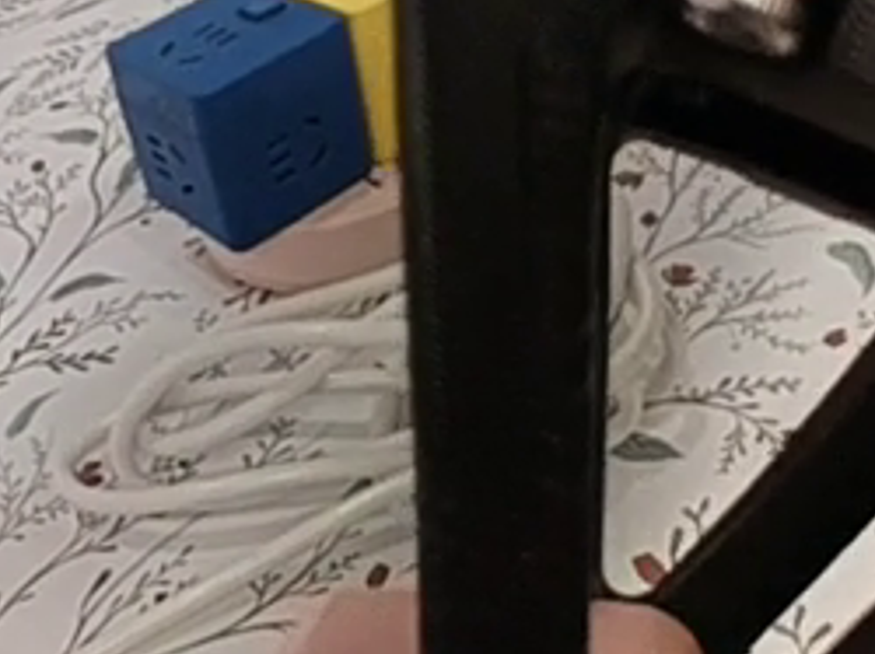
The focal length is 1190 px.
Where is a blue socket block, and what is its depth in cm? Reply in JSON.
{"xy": [239, 89], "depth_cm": 34.6}
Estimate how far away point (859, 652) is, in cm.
6.3
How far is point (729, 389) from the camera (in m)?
0.343
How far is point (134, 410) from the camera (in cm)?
35.5
